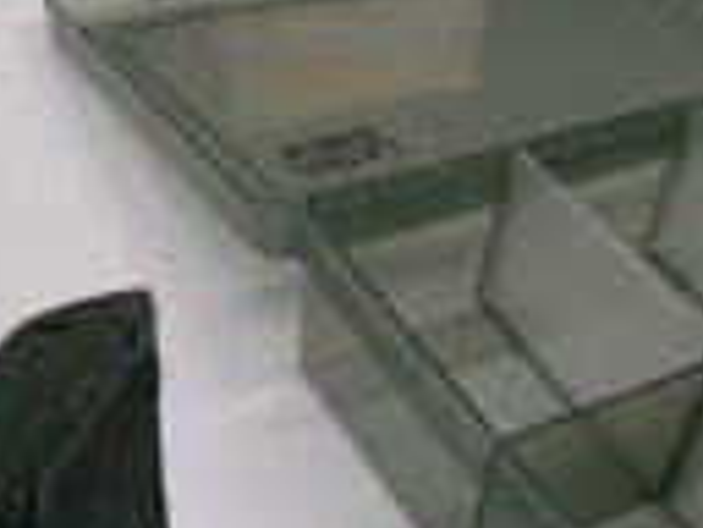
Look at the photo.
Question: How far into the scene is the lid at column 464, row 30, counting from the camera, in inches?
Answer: It's 13.6 inches away.

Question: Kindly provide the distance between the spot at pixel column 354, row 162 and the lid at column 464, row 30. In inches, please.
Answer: approx 3.7 inches

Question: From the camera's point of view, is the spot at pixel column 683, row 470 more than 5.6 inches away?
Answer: yes

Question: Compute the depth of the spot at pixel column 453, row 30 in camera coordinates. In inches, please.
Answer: 13.5 inches from the camera.

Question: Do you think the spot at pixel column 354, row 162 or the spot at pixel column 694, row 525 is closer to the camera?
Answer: It's the spot at pixel column 694, row 525.

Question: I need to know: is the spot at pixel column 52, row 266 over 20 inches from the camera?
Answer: no

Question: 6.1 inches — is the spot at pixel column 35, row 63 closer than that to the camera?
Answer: no

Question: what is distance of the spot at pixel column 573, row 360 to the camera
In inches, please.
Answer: Looks like 9.4 inches.

